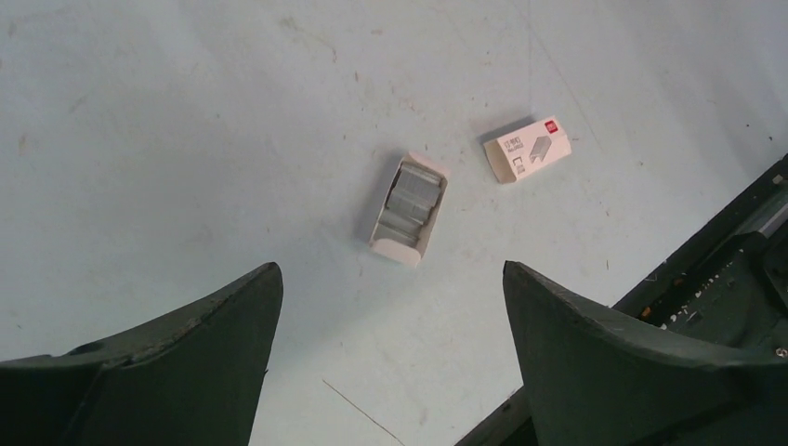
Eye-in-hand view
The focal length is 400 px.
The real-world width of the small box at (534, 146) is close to 2.9 cm.
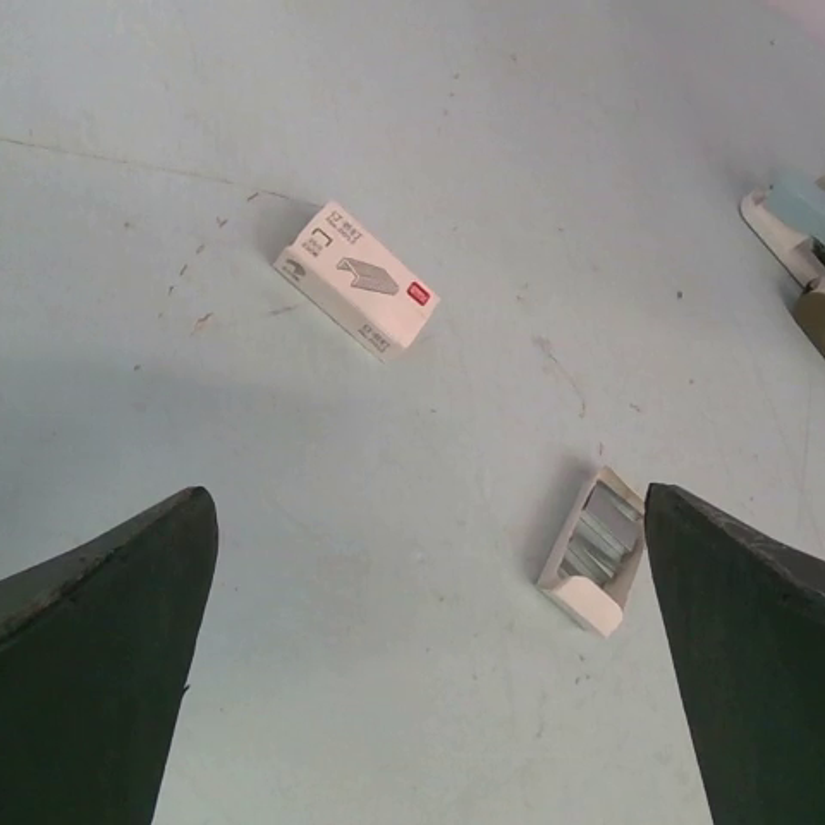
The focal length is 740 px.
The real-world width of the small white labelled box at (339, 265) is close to 3.2 cm.
